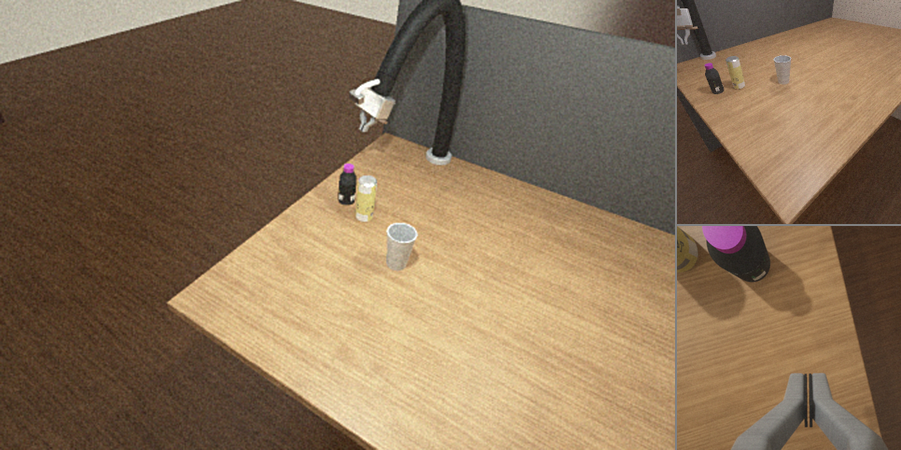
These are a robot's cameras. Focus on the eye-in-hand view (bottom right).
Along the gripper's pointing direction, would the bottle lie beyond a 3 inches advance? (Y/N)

Y.

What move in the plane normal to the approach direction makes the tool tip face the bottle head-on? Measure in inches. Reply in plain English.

For a straight-on approach to the bottle, shift the end effector 2.3 inches left and 2.4 inches up.

